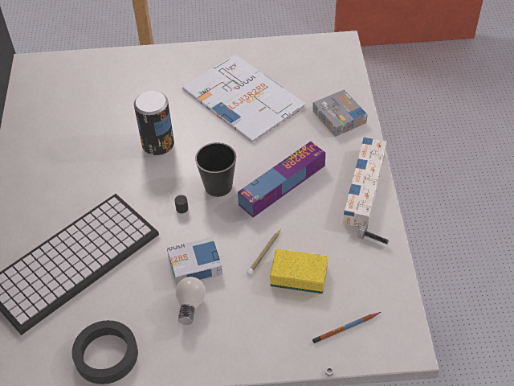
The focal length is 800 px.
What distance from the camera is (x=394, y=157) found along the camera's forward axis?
2432mm

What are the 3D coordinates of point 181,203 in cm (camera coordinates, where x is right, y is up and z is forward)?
(-14.0, -2.0, 149.7)

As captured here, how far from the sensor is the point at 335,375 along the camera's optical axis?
1293mm

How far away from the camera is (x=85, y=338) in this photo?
132.2 cm

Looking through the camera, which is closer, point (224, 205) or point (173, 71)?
point (224, 205)

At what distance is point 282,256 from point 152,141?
370mm

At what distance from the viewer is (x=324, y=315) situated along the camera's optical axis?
53.75 inches

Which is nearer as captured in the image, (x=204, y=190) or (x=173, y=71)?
(x=204, y=190)

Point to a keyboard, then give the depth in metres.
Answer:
[71,261], 1.430 metres

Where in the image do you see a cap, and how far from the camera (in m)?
[181, 203], 1.497 m

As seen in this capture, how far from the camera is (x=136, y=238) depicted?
1.46 meters

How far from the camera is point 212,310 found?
4.518ft

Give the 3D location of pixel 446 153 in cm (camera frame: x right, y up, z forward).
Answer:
(57.6, 12.1, 243.7)

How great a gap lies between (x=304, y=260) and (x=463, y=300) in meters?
0.85

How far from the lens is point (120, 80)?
5.776ft

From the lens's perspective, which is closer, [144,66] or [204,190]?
[204,190]

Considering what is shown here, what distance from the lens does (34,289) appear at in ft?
4.59

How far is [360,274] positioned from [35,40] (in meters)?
1.84

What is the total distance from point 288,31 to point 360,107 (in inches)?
49.08
